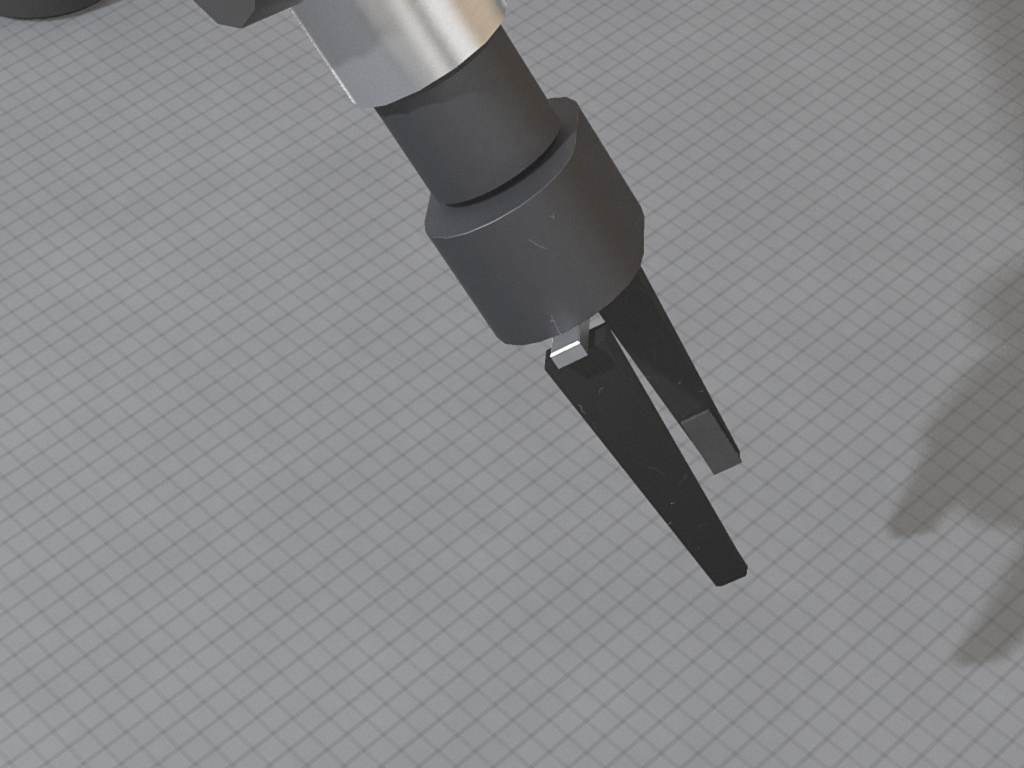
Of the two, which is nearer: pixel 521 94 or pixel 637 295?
pixel 521 94

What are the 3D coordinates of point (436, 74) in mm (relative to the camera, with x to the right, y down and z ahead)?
(-23, -93, 622)

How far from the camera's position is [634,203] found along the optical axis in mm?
683

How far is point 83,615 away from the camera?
0.807 meters

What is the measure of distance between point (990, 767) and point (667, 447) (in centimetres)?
19.5

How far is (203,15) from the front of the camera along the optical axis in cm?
106.6

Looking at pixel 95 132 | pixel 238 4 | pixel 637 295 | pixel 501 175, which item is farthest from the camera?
pixel 95 132

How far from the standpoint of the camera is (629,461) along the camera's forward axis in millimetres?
673

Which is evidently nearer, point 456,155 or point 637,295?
point 456,155

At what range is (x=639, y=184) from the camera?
97.6 cm

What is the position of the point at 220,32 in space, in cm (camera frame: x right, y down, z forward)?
(-14.9, -18.0, 105.7)

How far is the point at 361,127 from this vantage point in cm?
100.5

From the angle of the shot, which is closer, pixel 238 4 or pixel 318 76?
pixel 238 4

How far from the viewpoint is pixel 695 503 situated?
0.682m

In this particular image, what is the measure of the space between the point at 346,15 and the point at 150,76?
17.37 inches

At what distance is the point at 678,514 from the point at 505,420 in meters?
0.201

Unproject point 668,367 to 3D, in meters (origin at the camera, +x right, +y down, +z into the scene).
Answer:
(0.056, -0.006, 0.741)

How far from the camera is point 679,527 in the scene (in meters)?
0.688

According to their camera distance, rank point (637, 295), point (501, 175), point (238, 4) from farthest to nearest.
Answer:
point (637, 295), point (501, 175), point (238, 4)

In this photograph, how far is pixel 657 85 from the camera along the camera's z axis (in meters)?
1.026

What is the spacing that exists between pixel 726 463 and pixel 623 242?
0.136 metres

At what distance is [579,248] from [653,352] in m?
0.106

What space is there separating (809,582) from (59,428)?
0.319m
